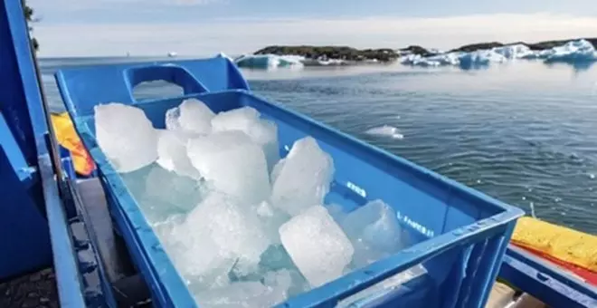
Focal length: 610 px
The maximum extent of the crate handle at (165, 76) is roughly 0.167 metres.
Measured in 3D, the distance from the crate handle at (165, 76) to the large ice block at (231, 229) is 0.584 metres.
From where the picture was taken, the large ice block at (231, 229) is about 0.731 metres away.
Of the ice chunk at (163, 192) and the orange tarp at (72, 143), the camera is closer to the ice chunk.
